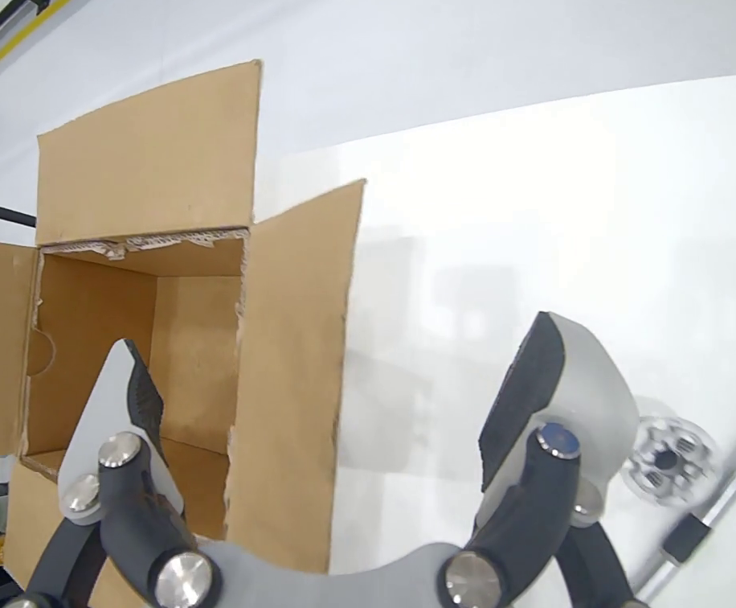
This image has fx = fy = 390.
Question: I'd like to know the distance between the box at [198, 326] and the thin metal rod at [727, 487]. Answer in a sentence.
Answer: A string stretched from the box at [198, 326] to the thin metal rod at [727, 487] would measure 521 mm.

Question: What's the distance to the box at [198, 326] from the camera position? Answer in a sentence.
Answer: The camera sees the box at [198, 326] at a depth of 473 mm.

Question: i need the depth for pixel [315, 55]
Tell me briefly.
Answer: In camera coordinates, pixel [315, 55] has a depth of 1231 mm.

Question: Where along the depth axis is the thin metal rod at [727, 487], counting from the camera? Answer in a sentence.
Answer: The thin metal rod at [727, 487] appears at a camera distance of 274 mm.

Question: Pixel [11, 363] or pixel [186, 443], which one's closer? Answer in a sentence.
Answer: Of pixel [11, 363] and pixel [186, 443], the one nearer the lens is pixel [11, 363].

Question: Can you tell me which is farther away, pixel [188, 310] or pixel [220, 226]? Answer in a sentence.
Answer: Of pixel [188, 310] and pixel [220, 226], the more remote from the camera is pixel [188, 310].

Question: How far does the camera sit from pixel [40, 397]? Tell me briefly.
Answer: Measured from the camera, pixel [40, 397] is 388 mm away.

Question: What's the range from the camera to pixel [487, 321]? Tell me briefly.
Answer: Measured from the camera, pixel [487, 321] is 352 mm away.

